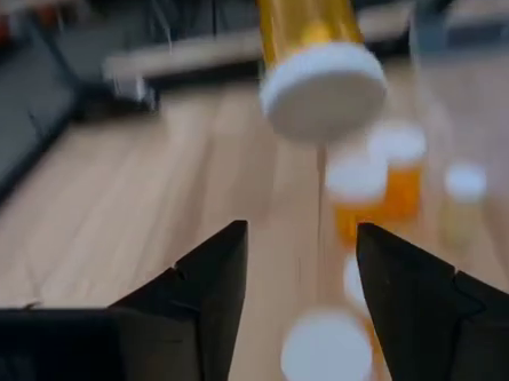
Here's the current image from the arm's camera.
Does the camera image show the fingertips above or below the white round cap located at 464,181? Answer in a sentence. In the camera image, the fingertips are below the white round cap located at 464,181.
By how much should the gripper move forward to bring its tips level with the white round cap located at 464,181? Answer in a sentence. Ignoring sideways offset, the white round cap located at 464,181 is ahead of the fingertips along the approach axis by 5.6 inches.
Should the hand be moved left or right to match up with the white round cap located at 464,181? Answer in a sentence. With the gripper as reference, the white round cap located at 464,181 sits to the right.
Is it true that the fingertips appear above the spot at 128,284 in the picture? Yes.
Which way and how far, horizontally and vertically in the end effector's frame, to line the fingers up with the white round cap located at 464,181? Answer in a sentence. The sideways and vertical offset from the gripper's axis to the white round cap located at 464,181 is 4.7 inches to the right and 1.3 inches down.
